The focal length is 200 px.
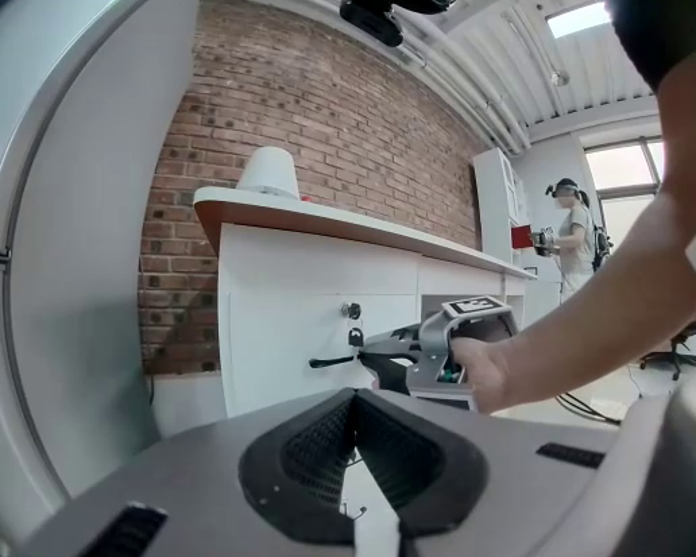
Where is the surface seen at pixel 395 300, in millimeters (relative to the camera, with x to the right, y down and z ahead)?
(80, 36, 334)

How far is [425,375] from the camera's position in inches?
6.20

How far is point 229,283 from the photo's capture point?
0.666ft

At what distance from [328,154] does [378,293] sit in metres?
0.849

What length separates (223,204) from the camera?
15.8cm

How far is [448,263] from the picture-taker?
441 millimetres

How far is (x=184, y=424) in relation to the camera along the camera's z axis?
0.509 metres

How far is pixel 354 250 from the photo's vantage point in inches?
11.41

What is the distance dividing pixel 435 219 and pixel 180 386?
62.60 inches

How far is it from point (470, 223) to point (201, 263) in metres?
1.864

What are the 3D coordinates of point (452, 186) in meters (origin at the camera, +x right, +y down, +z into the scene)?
(0.821, -0.734, 1.445)

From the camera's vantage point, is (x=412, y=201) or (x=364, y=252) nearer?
(x=364, y=252)

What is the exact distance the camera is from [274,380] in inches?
8.84

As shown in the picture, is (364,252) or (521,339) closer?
(521,339)

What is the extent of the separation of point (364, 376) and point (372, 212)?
87.5cm

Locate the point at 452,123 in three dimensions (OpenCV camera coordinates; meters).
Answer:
(0.989, -1.499, 1.574)

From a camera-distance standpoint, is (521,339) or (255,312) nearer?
(521,339)

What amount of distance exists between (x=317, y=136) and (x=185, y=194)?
0.628 metres

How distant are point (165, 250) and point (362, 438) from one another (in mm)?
793

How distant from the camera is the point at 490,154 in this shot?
1445mm

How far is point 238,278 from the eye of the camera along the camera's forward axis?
0.208 meters

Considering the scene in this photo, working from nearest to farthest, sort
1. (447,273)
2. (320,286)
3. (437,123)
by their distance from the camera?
(320,286), (447,273), (437,123)

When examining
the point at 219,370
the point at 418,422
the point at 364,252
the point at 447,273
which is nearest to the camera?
the point at 418,422
